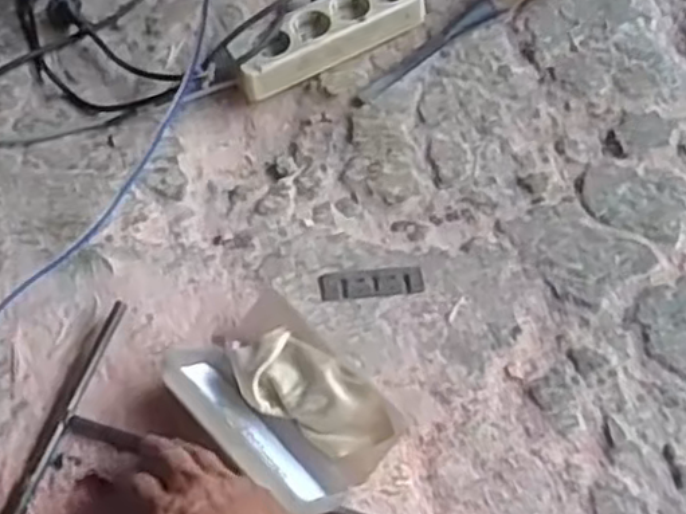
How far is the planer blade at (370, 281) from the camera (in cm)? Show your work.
Edges: (318, 288), (423, 280)
Real size ≈ 8.7 cm
Apparent size = √((423 - 318)² + (288 - 280)²) = 105 px
Focal length ≈ 880 px
Distance from the camera = focal length × real size / apparent size = 880 × 8.7 / 105 = 72.9 cm
